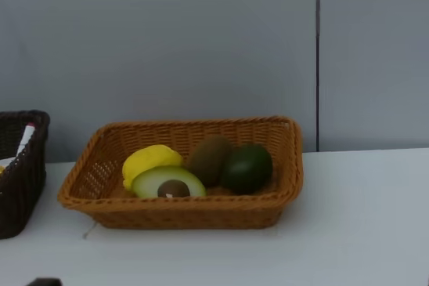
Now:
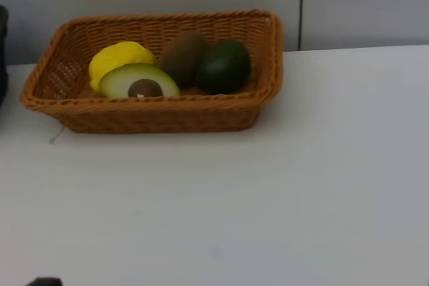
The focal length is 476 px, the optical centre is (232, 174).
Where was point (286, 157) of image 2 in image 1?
[307, 255]
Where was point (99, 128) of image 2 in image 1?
[128, 225]
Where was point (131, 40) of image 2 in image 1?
[161, 143]
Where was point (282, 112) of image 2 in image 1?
[303, 210]
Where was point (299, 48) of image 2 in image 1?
[317, 148]
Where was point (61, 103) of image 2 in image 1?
[96, 202]
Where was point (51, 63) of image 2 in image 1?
[87, 165]
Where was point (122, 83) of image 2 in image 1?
[152, 183]
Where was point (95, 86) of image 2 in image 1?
[128, 186]
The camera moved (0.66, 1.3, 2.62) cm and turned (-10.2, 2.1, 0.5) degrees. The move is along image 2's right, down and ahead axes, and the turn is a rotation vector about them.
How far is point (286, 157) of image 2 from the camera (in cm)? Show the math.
Same point in image 1: (307, 255)
Lens distortion: small
Without the rotation = (307, 255) rotated by (10.2, -2.1, -0.5) degrees = (289, 169)
Disparity in y = 169 − 157 = 12 px
Pixels from centre = 169 − 174 = -5 px
Depth = (focal length × move down − pixels from centre × move ahead) ÷ disparity = (476 × 1.3 − (-5) × 2.62) ÷ 12 = (618.8 − (-13.1)) ÷ 12 = 631.9 ÷ 12 = 52.7 cm
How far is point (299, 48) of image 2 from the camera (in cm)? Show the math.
Same point in image 1: (317, 148)
Lens distortion: small
Without the rotation = (317, 148) rotated by (10.2, -2.1, -0.5) degrees = (300, 61)
Disparity in y = 61 − 48 = 13 px
Pixels from centre = 61 − 174 = -113 px
Depth = (focal length × move down − pixels from centre × move ahead) ÷ disparity = (476 × 1.3 − (-113) × 2.62) ÷ 13 = (618.8 − (-296.06)) ÷ 13 = 914.86 ÷ 13 = 70.4 cm
